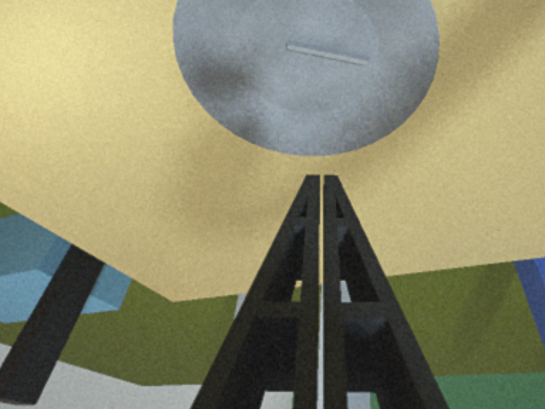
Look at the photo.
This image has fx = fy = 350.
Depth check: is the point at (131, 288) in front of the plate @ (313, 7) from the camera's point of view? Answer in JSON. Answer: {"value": false}
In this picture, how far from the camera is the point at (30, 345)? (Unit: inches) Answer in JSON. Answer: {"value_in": 56.2}
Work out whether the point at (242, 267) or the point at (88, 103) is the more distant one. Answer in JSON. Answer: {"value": "point at (242, 267)"}
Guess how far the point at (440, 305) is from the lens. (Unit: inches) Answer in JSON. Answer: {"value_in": 95.7}
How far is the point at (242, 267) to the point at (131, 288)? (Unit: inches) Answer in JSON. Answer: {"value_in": 85.5}
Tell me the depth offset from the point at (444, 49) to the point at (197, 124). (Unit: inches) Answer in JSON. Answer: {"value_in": 5.4}
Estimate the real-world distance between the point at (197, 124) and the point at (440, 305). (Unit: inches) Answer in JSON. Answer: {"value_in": 97.4}
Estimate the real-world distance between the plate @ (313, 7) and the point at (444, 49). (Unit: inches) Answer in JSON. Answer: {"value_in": 5.4}
